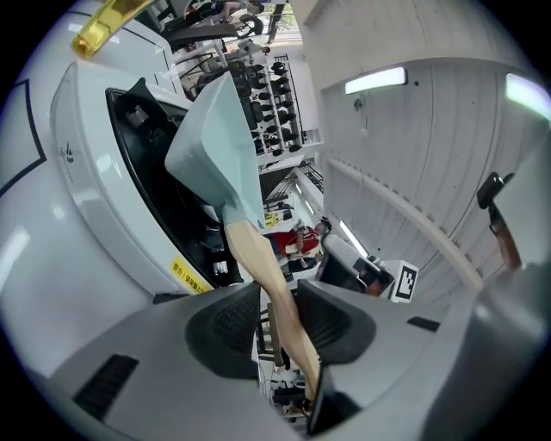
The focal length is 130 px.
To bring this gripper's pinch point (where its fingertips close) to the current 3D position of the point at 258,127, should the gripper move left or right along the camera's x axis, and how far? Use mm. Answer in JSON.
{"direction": "left", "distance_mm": 391}

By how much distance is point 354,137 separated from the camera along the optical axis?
87.95 inches

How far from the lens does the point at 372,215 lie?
241.7cm

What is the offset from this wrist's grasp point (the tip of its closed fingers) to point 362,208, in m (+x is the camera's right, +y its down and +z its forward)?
(1.983, -0.314, 2.608)

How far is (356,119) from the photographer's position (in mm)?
1927

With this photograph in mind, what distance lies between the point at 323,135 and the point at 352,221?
2486 millimetres

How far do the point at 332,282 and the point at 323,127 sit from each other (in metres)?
3.914

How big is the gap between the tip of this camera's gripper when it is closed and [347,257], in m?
0.115

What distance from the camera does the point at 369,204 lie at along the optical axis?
7.933 ft

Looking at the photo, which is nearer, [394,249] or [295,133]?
[394,249]

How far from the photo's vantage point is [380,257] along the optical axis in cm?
233.8

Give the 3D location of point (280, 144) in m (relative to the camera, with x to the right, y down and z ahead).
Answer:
(0.079, -1.669, 2.661)

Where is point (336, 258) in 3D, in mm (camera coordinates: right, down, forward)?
(90, 60, 182)

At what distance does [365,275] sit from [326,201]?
4533mm

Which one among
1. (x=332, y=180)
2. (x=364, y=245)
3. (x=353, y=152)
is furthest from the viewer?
(x=332, y=180)

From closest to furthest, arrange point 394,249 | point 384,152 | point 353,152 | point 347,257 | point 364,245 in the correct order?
1. point 347,257
2. point 384,152
3. point 394,249
4. point 353,152
5. point 364,245

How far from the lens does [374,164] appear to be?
198.1 cm

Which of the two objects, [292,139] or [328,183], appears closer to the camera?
[292,139]

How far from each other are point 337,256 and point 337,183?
398.5cm

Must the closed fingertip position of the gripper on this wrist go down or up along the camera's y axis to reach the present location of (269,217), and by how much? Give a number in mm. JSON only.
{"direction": "up", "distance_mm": 59}

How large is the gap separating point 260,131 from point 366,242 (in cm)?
355.6

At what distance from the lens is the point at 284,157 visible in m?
2.980

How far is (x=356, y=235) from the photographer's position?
3210 millimetres

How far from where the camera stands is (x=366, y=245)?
2.848 metres

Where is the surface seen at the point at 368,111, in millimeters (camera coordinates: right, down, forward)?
(1572, -1857, 1574)

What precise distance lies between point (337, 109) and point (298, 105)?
19.462 ft

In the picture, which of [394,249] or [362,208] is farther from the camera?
[362,208]
